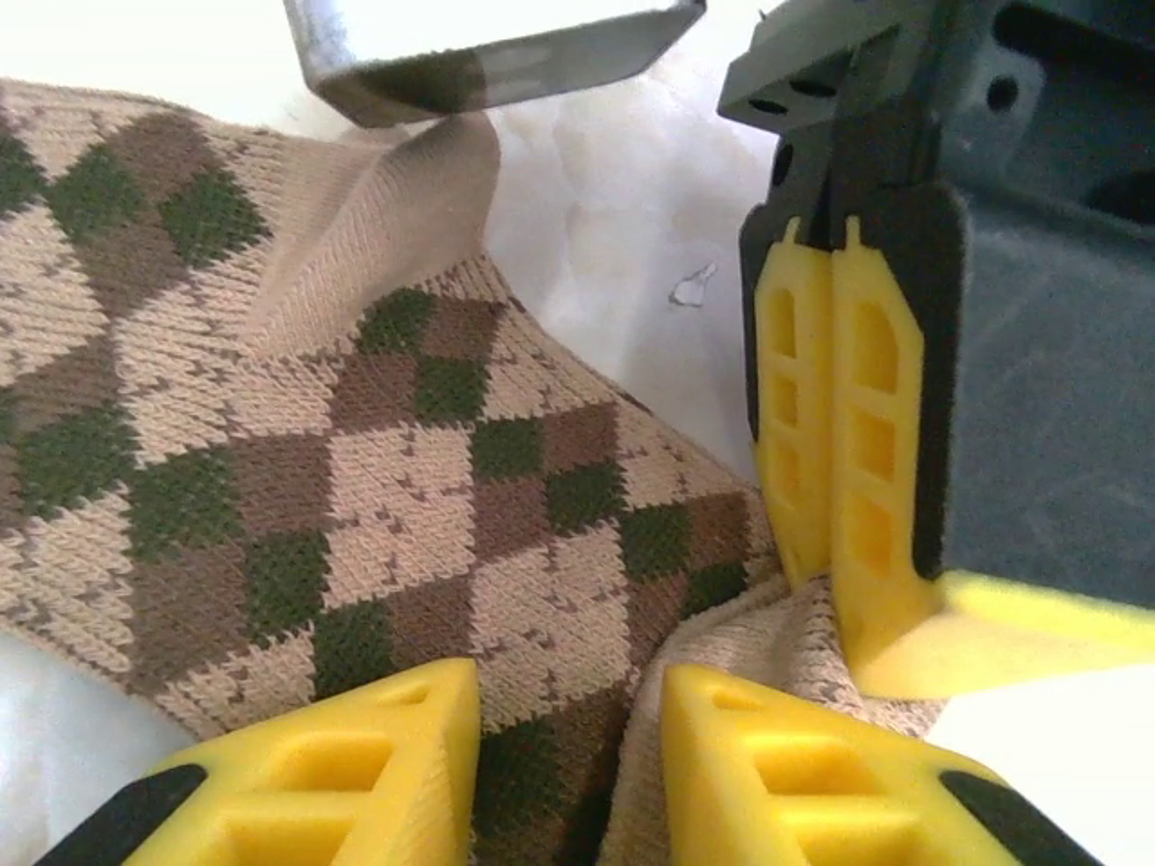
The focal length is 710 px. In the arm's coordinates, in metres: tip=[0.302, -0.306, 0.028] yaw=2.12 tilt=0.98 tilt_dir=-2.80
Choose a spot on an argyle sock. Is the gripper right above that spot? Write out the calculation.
Argyle sock: at (361, 469)
Spot straight below the gripper: (562, 702)
Error right in the image ~ -0.030 m
Error up in the image ~ 0.029 m
Image right, in the arm's axes = (cos(yaw), sin(yaw)) = (cos(2.12), sin(2.12)) = (-0.522, 0.853)
Image up, in the arm's axes = (-sin(yaw), cos(yaw)) = (-0.853, -0.522)
Move = error right * image right + error up * image up = -0.030 * (-0.522, 0.853) + 0.029 * (-0.853, -0.522) = (-0.009, -0.041) m
Target = tip + move = (0.302, -0.306) + (-0.009, -0.041) = (0.293, -0.347) m
Length of the move = sqrt((-0.009)**2 + (-0.041)**2) = 0.042 m
Lined up (within 0.02 m)? 0.042 >= 0.02, so no
